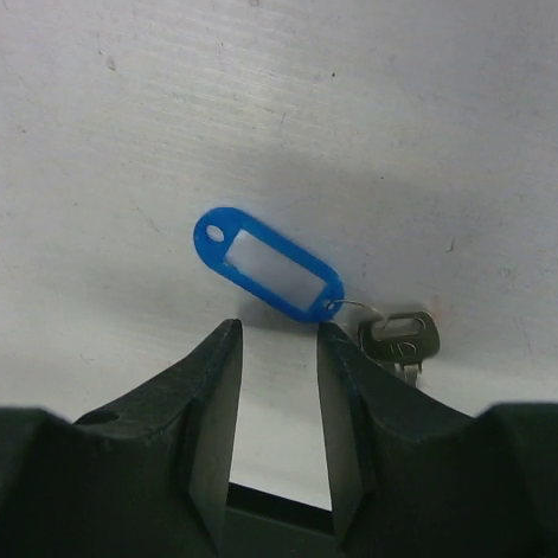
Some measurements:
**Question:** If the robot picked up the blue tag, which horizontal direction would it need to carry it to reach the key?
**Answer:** right

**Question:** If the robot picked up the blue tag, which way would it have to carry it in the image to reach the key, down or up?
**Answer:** down

